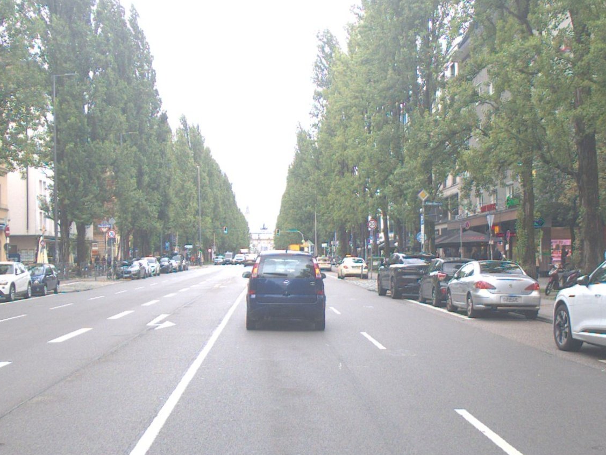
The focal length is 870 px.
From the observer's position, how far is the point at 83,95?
6560 cm

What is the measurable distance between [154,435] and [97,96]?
6411 cm

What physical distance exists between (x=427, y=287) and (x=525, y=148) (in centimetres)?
600

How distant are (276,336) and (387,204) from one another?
4715 cm

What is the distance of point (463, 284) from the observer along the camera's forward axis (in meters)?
23.3

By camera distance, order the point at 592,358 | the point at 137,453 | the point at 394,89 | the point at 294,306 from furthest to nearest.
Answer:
the point at 394,89 → the point at 294,306 → the point at 592,358 → the point at 137,453

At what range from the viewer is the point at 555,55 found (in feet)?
71.4

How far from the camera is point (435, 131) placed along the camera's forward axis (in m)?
36.4

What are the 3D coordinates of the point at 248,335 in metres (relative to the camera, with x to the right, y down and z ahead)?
(-1.06, 2.00, 16.82)

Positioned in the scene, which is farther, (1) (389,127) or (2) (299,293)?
(1) (389,127)

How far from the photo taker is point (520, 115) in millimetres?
30708

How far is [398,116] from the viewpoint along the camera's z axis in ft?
228

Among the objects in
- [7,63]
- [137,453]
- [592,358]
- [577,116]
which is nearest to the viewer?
[137,453]

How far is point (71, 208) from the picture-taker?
66.5m

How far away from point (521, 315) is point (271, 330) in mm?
8614

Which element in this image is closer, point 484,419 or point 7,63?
point 484,419

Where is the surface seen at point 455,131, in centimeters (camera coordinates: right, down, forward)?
(644, -386, 3687)

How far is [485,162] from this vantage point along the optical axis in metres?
35.9

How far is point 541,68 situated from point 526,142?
7.51m

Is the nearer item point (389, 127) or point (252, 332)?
point (252, 332)

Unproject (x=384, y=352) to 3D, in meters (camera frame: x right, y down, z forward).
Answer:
(1.31, 1.92, 13.93)

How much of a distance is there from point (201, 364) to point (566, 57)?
1436 cm

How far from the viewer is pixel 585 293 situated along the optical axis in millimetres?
13776
